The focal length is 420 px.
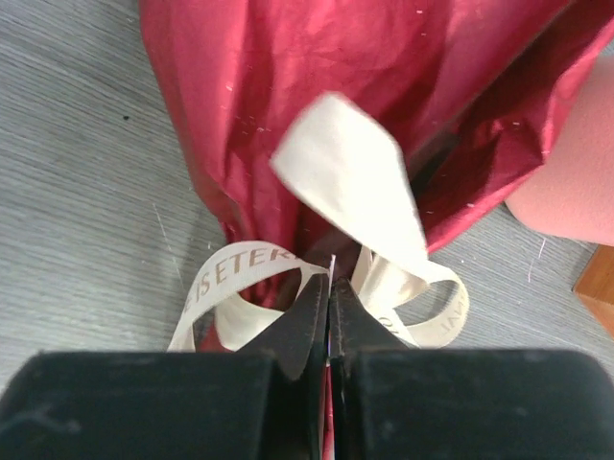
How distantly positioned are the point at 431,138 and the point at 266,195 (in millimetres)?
85

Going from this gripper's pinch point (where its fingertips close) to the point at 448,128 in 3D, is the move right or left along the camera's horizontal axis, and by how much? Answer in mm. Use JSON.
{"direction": "right", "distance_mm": 61}

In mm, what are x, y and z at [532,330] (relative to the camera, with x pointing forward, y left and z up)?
(343, -195, -87)

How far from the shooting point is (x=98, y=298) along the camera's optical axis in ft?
0.687

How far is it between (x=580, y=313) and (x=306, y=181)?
1.251ft

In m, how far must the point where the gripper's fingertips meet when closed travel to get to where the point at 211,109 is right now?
0.075

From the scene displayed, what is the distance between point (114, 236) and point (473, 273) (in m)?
0.240

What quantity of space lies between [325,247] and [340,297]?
0.217 ft

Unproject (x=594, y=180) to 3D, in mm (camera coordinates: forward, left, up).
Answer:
(218, -159, 27)

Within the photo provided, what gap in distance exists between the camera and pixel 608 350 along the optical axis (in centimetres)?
39.6

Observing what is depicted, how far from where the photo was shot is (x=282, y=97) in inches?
7.28

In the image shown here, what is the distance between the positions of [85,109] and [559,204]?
264 millimetres

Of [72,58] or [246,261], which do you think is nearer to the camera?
[246,261]

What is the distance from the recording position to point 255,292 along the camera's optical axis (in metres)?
0.166

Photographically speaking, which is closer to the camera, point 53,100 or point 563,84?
point 563,84

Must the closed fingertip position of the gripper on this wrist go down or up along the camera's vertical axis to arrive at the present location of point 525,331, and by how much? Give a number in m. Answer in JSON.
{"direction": "down", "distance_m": 0.066}

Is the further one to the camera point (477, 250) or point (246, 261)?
point (477, 250)

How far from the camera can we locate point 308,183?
3.77 inches

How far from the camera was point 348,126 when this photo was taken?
0.090 meters

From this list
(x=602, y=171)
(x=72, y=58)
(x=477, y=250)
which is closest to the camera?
(x=72, y=58)

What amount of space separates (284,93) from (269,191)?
45mm

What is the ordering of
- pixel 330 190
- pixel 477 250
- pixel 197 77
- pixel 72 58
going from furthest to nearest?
1. pixel 477 250
2. pixel 72 58
3. pixel 197 77
4. pixel 330 190

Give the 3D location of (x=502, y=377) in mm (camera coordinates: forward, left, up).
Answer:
(32, -16, -12)

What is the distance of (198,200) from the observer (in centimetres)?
21.8

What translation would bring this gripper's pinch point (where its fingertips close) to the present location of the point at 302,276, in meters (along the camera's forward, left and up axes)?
(0.008, 0.009, 0.002)

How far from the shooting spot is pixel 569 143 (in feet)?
0.746

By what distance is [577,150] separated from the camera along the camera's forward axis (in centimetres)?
22.3
